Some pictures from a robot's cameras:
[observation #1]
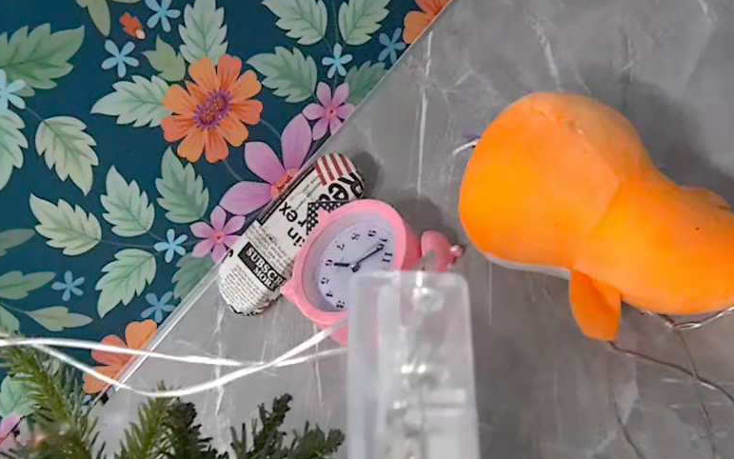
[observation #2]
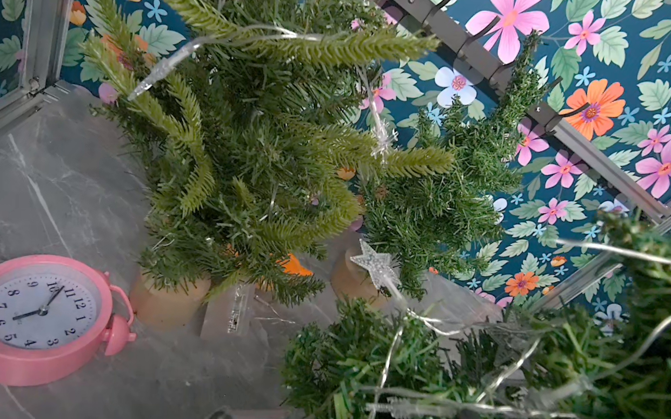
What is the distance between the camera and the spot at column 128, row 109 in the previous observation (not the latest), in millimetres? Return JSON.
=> {"result_mm": 606}
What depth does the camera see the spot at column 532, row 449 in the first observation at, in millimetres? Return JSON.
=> {"result_mm": 390}
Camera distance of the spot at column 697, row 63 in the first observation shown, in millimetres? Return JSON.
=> {"result_mm": 481}
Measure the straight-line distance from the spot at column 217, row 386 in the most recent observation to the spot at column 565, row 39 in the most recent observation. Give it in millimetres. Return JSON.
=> {"result_mm": 715}
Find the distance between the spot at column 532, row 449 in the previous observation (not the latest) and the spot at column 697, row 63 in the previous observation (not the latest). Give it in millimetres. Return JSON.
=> {"result_mm": 298}
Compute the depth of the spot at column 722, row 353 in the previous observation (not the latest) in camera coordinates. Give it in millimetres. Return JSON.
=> {"result_mm": 364}
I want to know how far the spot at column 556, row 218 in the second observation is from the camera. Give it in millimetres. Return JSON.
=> {"result_mm": 826}
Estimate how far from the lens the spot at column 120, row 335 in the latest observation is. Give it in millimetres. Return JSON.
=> {"result_mm": 368}
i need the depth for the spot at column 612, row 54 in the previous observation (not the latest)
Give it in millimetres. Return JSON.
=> {"result_mm": 527}
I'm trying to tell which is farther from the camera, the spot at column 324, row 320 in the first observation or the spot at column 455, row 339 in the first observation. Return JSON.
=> {"result": "spot at column 324, row 320 in the first observation"}
